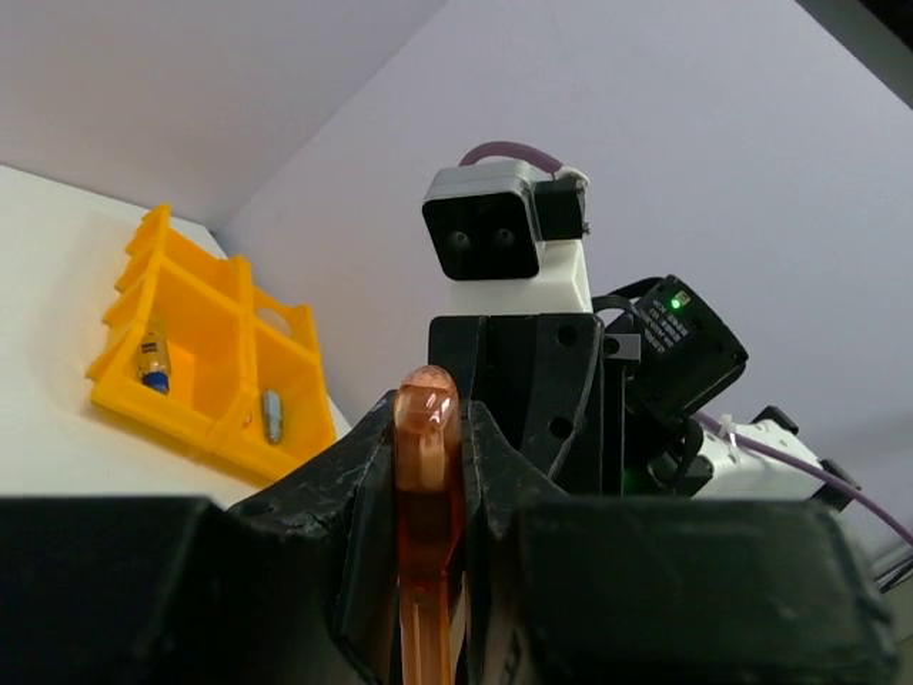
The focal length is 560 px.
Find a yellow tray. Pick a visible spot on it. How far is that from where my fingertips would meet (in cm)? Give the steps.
Where the fingertips would meet: pixel (433, 410), depth ≈ 14.9 cm
Yellow tray: pixel (226, 350), depth ≈ 61.2 cm
Forward = object depth - fingertip depth = 61.2 - 14.9 = 46.3 cm
Right of the fingertips ≈ -24.6 cm
Down from the fingertips ≈ -1.4 cm
Total distance = √(forward² + right² + down²) = √(46.3² + (-24.6)² + (-1.4)²) = 52.4 cm
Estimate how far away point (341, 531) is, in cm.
7.8
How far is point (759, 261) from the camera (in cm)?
73.8
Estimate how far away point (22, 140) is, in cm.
60.1
